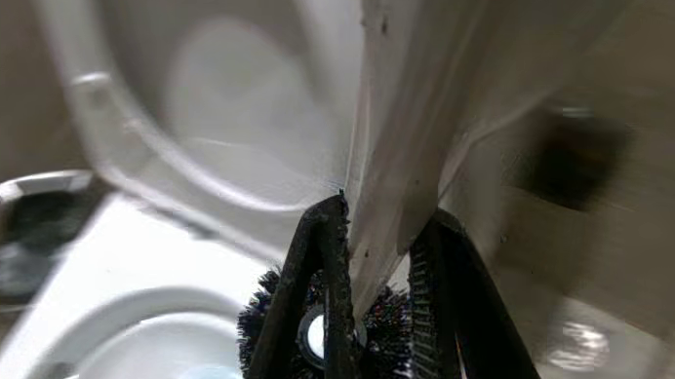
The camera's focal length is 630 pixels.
front-most of point (x=668, y=217), point (x=65, y=351): Point (x=65, y=351)
front-most of point (x=613, y=282), point (x=79, y=46): Point (x=79, y=46)
front-most of point (x=129, y=75), point (x=635, y=323): Point (x=129, y=75)
line length point (x=613, y=282) to point (x=635, y=323): 107 mm
